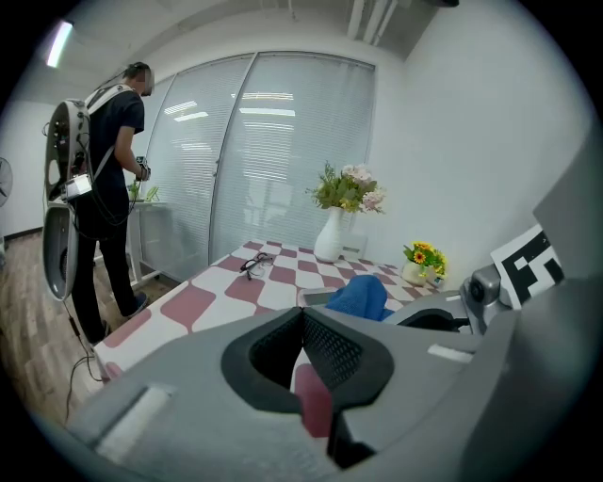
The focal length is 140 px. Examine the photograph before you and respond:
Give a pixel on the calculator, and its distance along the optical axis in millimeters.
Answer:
[319,298], 237 millimeters

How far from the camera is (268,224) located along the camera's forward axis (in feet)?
3.30

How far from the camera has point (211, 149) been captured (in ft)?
2.95

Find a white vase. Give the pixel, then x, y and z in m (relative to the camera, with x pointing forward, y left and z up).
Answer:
(330, 236), at (0.492, -0.102, 0.010)

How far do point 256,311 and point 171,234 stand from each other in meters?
1.46

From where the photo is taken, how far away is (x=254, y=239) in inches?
23.30

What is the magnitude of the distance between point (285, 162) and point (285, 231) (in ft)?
1.59

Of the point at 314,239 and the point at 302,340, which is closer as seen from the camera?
the point at 302,340

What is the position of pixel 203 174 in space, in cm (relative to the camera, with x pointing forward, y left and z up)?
(94.2, 77.3, 51.8)

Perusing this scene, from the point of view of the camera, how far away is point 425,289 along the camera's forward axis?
0.40 m

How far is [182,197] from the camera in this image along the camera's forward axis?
39.12 inches

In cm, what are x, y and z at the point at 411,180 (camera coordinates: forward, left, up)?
(81.8, -78.2, 42.3)

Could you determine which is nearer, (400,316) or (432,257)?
(400,316)

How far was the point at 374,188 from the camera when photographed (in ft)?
1.23

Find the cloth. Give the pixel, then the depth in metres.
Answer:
[360, 297], 0.145 metres

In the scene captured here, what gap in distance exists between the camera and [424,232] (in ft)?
2.67

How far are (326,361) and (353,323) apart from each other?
3.0 cm

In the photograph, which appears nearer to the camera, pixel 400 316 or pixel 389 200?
pixel 400 316

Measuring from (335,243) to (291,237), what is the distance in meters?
0.56

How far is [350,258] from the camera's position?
2.002 ft

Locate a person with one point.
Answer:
(105, 189)
